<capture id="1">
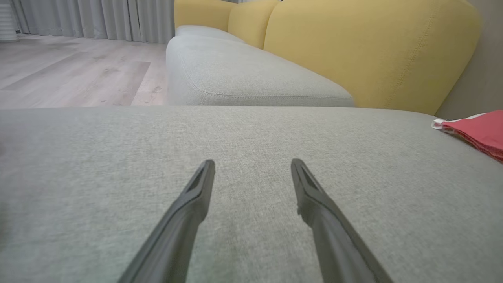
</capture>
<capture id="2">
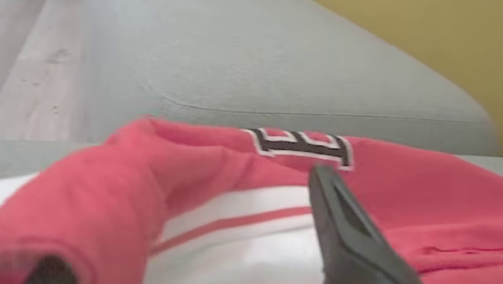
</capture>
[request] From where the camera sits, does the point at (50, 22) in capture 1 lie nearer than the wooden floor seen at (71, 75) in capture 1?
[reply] No
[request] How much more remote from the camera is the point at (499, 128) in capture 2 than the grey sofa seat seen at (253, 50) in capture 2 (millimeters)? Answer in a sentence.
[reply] The difference in camera distance, the point at (499, 128) in capture 2 minus the grey sofa seat seen at (253, 50) in capture 2, is 125 millimetres.
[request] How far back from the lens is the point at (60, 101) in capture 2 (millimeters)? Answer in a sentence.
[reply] The distance between the lens and the point at (60, 101) in capture 2 is 1133 millimetres.
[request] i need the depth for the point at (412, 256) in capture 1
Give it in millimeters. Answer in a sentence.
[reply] The camera depth at the point at (412, 256) in capture 1 is 109 millimetres.
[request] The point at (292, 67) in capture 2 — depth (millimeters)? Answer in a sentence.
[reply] The point at (292, 67) in capture 2 is at a depth of 608 millimetres.
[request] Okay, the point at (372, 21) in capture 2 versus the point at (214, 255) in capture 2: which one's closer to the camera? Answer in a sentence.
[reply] Of the point at (372, 21) in capture 2 and the point at (214, 255) in capture 2, the lower depth value goes to the point at (214, 255) in capture 2.
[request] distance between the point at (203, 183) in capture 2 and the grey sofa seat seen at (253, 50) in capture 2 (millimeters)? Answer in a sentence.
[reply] A string stretched from the point at (203, 183) in capture 2 to the grey sofa seat seen at (253, 50) in capture 2 would measure 489 millimetres.
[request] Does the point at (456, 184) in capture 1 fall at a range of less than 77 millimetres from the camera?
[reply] No
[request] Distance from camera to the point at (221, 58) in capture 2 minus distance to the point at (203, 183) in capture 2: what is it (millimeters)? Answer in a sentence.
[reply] The point at (221, 58) in capture 2 is farther from the camera than the point at (203, 183) in capture 2 by 433 millimetres.
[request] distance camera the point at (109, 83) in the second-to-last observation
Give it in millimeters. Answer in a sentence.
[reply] Seen from the camera, the point at (109, 83) in the second-to-last observation lies at a depth of 1280 millimetres.
